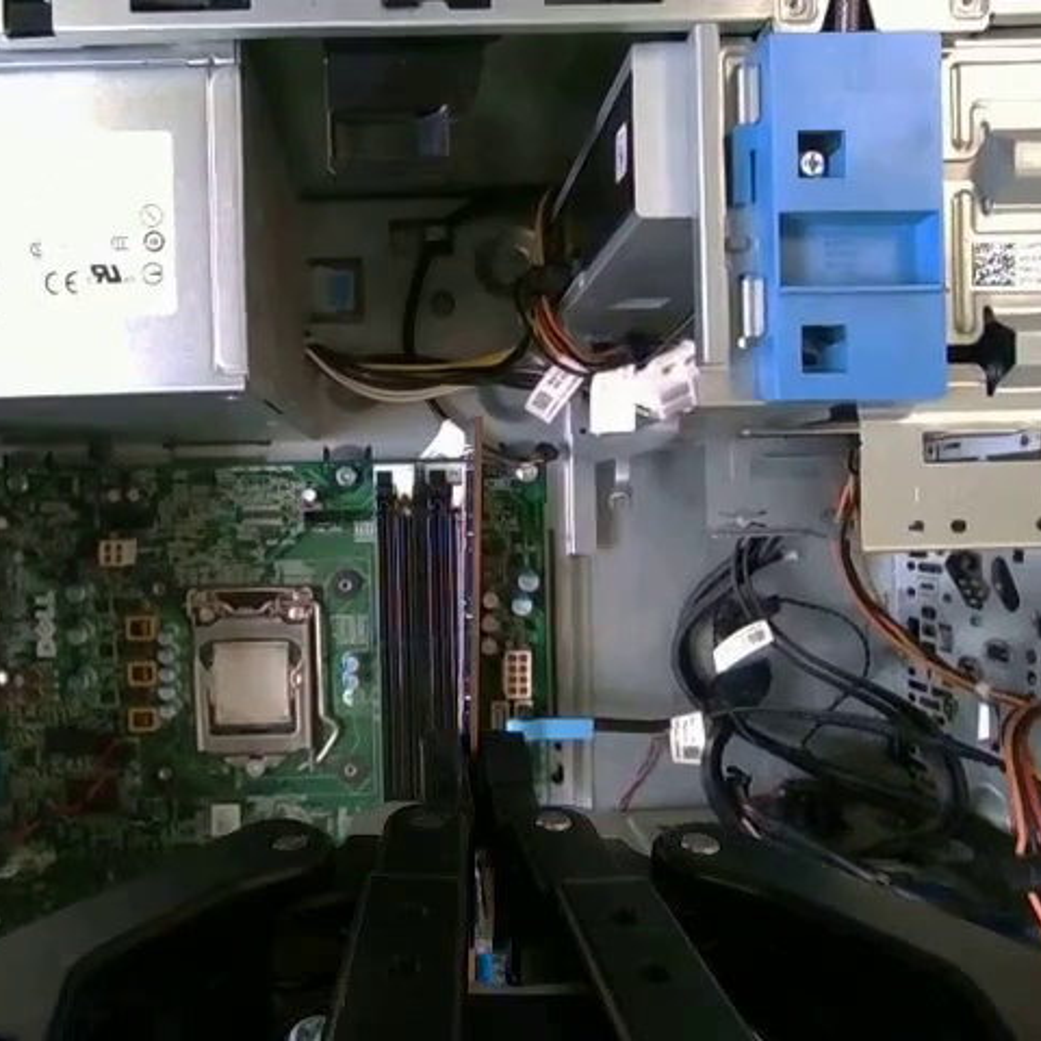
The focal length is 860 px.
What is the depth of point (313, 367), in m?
0.341
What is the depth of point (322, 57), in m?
0.204
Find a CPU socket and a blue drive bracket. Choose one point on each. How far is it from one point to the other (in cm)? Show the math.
CPU socket: at (259, 638), depth ≈ 34.0 cm
Blue drive bracket: at (836, 222), depth ≈ 19.3 cm
Offset in the image plane ≈ 19.3 cm
Depth offset = 34.0 − 19.3 = 14.7 cm
Straight-line distance = √(offset in the image plane² + depth offset²) = √(19.3² + 14.7²) = 24.3 cm
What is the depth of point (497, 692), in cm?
33.8
